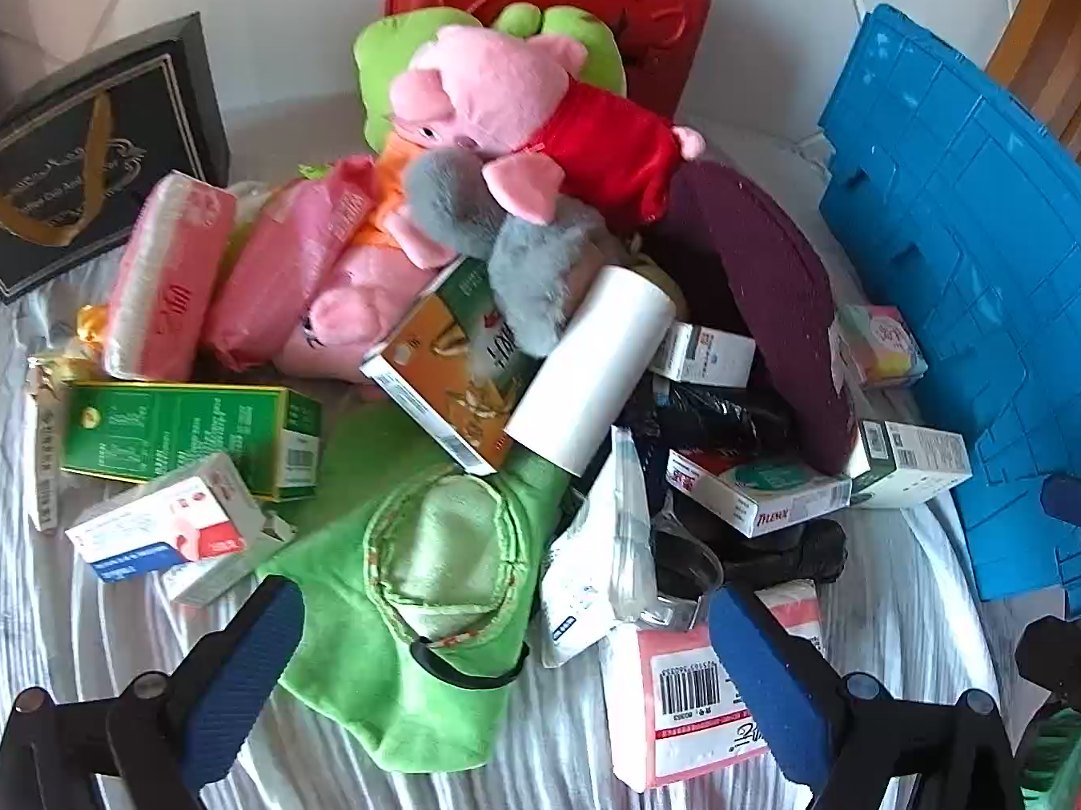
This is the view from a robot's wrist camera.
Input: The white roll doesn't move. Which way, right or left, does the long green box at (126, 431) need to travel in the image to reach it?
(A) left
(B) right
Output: (B)
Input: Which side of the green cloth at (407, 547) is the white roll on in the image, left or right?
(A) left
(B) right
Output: (B)
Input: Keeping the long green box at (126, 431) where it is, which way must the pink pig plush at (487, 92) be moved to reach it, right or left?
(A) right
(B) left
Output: (B)
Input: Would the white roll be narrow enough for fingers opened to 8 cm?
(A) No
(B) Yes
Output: (B)
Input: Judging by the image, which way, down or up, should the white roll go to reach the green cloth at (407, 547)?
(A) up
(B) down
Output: (B)
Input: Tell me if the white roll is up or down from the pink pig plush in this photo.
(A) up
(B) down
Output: (B)
